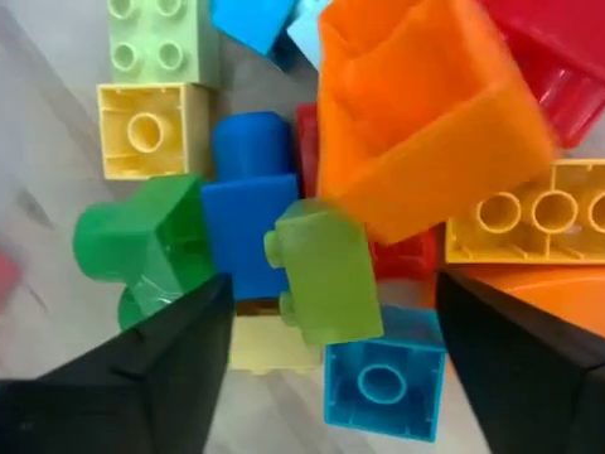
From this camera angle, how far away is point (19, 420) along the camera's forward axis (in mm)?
36

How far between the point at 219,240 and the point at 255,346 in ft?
0.122

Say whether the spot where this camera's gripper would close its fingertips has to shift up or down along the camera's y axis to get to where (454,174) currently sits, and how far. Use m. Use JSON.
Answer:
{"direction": "up", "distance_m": 0.027}

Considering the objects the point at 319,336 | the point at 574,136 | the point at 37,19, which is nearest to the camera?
the point at 319,336

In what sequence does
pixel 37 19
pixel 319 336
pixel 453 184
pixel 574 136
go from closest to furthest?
pixel 453 184
pixel 319 336
pixel 574 136
pixel 37 19

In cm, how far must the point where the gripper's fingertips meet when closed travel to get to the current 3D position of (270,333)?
3.7

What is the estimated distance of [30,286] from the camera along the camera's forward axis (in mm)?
185

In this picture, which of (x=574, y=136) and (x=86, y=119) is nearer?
(x=574, y=136)

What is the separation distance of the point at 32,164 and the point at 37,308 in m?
0.065

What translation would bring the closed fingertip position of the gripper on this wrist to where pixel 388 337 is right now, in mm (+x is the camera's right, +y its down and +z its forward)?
(12, 11, 2)

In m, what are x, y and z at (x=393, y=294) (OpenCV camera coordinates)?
(0.033, 0.024, 0.148)

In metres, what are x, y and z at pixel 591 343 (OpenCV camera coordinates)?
(0.047, 0.019, 0.066)

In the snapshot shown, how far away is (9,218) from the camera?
0.180m

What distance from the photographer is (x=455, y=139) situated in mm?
60

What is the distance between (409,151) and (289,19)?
76mm

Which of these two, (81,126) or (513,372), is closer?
(513,372)

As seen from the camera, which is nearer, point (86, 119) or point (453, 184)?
point (453, 184)

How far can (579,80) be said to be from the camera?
11.1 cm

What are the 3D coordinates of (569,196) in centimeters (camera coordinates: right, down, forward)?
(7.9, -0.9, 12.1)

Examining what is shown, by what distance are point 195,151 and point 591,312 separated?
0.133m

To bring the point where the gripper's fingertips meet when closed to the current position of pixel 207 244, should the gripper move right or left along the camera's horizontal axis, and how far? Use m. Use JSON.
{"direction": "left", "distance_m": 0.042}

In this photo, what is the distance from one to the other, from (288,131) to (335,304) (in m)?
0.064

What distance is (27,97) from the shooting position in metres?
0.168

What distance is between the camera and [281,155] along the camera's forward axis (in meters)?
0.130

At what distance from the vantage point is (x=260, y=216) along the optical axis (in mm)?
125

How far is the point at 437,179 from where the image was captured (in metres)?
0.066
